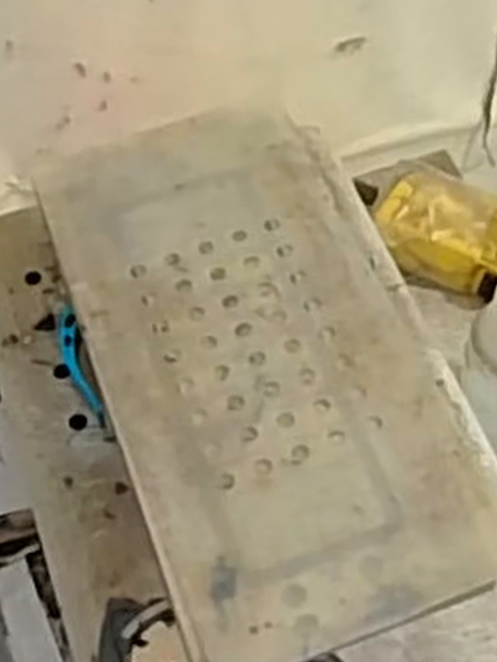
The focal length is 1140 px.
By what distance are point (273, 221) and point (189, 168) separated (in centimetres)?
3.4

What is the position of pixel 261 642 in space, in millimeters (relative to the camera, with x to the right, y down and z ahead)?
(3, 72, 264)

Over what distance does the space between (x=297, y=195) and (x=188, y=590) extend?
123 millimetres

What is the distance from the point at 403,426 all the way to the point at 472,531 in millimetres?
33

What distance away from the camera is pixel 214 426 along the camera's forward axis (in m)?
0.296

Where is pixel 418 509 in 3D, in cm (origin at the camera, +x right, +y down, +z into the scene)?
(4.2, 4.4, 27.8)

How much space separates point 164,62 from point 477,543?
303mm

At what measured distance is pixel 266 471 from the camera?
28.8 centimetres

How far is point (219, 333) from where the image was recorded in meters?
0.311

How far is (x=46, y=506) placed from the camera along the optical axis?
350 mm

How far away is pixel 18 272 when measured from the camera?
1.293 feet

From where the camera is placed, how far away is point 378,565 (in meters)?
0.272

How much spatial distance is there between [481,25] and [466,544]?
33.9 centimetres

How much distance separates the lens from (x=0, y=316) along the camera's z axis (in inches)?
15.28

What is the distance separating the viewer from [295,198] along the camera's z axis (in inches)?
13.16

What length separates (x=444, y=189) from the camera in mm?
456

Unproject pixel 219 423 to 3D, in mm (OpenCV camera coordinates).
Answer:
(-7, 24, 296)
